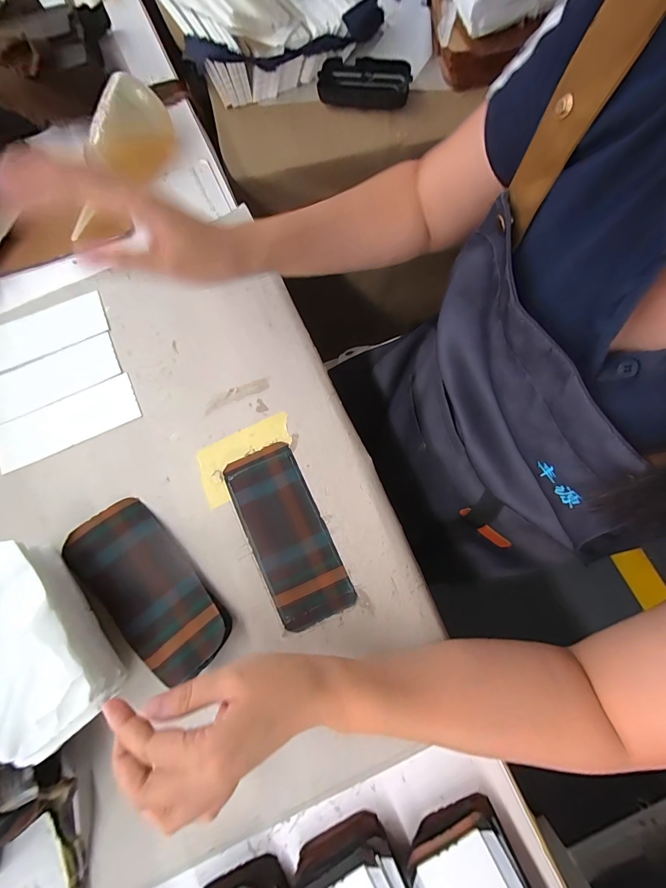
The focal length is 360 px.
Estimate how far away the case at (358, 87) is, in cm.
44.8
